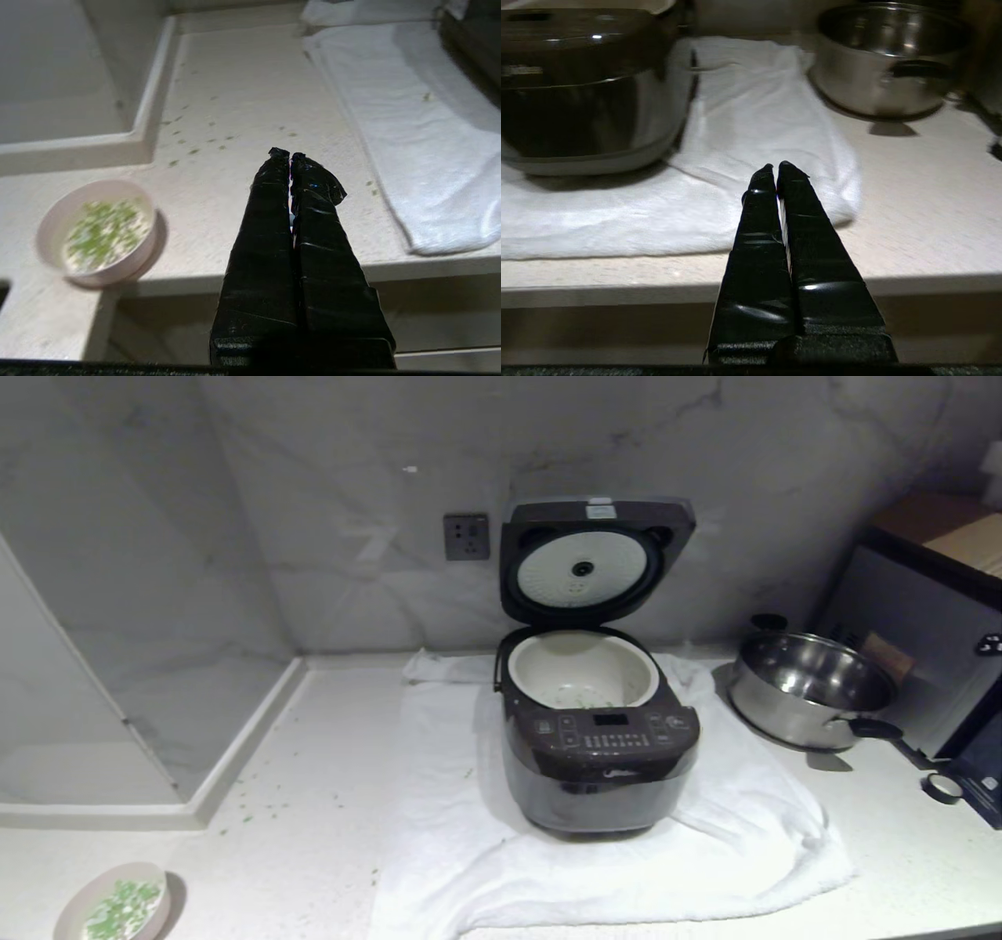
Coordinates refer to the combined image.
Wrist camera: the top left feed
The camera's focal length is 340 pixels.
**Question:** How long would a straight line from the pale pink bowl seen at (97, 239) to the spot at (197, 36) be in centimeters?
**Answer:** About 53.0 centimetres

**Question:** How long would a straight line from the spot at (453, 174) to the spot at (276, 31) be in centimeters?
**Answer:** About 47.7 centimetres

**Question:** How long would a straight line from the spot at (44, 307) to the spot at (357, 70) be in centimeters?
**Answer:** About 54.9 centimetres

